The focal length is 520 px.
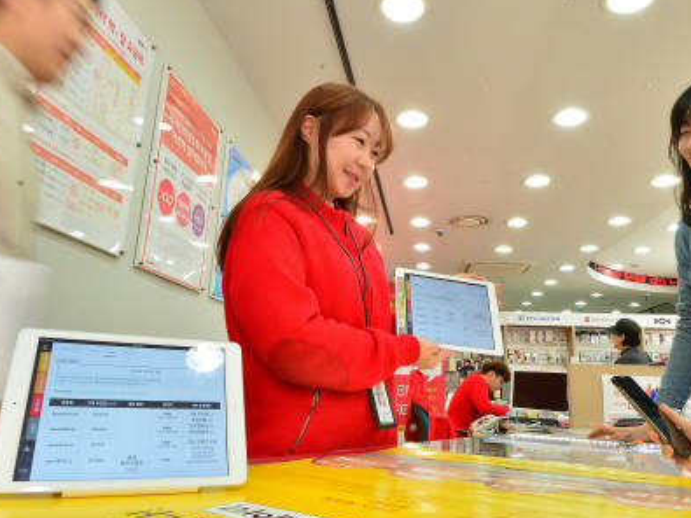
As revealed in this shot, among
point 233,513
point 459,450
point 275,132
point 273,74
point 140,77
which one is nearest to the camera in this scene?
point 233,513

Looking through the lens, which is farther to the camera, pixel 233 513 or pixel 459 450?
pixel 459 450

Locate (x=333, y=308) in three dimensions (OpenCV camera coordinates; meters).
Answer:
(-0.02, 0.10, 1.02)

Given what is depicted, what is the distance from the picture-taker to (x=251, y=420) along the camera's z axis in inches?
36.8

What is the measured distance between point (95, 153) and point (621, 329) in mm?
3895

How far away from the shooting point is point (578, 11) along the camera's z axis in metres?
2.68

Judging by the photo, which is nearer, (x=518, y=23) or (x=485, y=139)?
(x=518, y=23)

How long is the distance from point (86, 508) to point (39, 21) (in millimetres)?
845

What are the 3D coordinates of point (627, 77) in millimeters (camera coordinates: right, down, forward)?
(1742, -1107, 3215)

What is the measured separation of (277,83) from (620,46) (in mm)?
1999

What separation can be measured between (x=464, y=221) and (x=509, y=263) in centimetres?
228

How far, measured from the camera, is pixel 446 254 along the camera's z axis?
292 inches

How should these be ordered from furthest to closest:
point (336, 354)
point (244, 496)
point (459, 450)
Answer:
point (459, 450) → point (336, 354) → point (244, 496)

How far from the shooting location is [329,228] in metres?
1.12

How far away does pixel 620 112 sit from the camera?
361cm

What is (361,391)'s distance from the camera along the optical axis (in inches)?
40.7

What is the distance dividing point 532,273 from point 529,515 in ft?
28.1

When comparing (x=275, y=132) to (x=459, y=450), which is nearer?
(x=459, y=450)

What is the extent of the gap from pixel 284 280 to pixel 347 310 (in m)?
0.19

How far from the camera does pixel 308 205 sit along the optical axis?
44.4 inches

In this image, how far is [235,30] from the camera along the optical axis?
2851 mm

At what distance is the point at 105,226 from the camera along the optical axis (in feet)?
5.79

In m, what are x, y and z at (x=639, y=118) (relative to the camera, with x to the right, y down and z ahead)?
(2.09, -0.99, 3.67)
